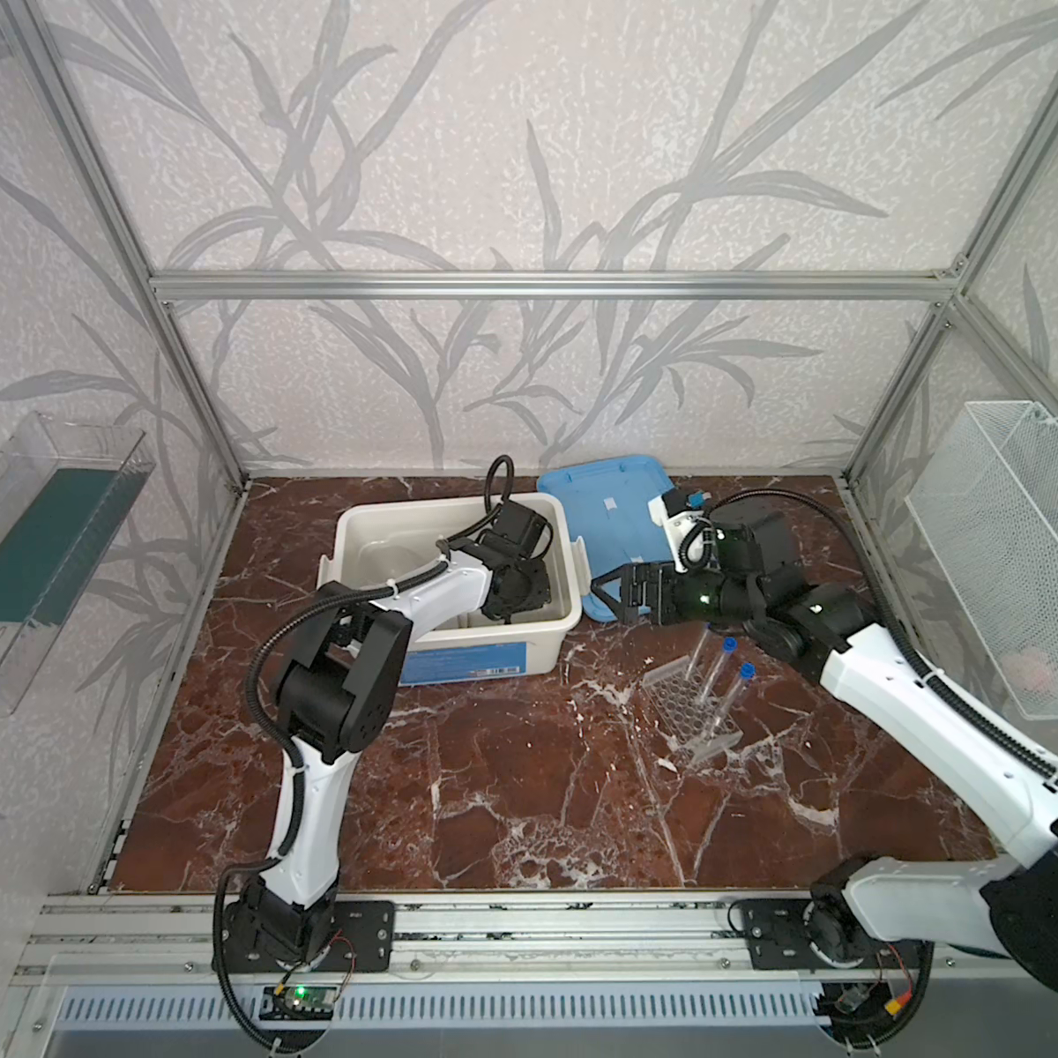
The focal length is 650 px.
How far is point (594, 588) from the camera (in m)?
0.75
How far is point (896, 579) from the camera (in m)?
1.15
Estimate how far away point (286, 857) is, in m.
0.62
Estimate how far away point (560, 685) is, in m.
0.96
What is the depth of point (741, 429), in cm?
121.6
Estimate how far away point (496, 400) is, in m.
1.16
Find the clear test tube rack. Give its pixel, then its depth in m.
(689, 715), 0.909 m
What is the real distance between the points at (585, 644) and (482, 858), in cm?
33.8
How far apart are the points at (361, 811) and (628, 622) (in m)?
0.45
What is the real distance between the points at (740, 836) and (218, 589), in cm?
87.1
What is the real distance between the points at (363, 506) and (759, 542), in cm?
58.0
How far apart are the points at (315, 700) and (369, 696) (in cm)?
5.1
